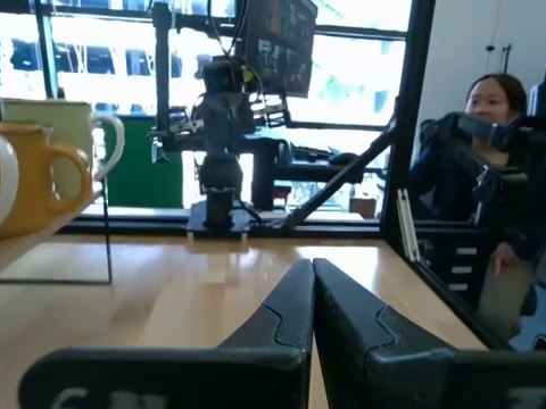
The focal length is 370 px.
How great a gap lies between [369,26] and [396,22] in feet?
0.89

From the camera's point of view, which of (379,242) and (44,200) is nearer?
(44,200)

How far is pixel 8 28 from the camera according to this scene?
10.385 ft

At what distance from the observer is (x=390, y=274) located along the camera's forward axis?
0.64 m

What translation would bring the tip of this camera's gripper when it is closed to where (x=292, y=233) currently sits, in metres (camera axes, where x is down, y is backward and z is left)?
(0.041, -0.669, -0.032)

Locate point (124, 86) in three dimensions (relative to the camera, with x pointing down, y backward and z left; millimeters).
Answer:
(-1074, -3365, 1354)

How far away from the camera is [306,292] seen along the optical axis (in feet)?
0.27

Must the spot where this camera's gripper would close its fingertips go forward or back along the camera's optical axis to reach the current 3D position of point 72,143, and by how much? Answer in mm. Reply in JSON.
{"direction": "forward", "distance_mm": 309}

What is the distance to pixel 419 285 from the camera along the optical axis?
606 mm

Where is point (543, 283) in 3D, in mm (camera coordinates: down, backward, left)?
(556, -2541, -1898)

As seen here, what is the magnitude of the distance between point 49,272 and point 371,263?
549 millimetres

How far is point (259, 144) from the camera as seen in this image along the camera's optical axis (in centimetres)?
118.5

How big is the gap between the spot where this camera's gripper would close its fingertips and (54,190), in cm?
34.8

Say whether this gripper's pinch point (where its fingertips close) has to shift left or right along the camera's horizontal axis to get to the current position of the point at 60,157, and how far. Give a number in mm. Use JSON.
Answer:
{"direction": "left", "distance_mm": 212}

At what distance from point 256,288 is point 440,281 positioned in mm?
313

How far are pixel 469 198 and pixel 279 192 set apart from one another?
0.76 meters

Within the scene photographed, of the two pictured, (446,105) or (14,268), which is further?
(446,105)

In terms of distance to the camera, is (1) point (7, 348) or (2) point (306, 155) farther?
(2) point (306, 155)

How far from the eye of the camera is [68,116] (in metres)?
0.41

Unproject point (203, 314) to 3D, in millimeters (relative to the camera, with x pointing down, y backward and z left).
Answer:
(148, -494, 94)

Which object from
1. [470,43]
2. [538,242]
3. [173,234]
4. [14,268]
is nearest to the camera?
[14,268]

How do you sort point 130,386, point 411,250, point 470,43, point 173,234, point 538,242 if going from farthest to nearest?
point 470,43 > point 538,242 > point 173,234 > point 411,250 > point 130,386

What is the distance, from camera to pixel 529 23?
2.94m

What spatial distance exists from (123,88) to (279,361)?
375.9 cm

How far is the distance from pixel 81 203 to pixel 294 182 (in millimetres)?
961

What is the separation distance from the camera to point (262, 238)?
0.77 m

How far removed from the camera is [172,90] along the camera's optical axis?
1246 mm
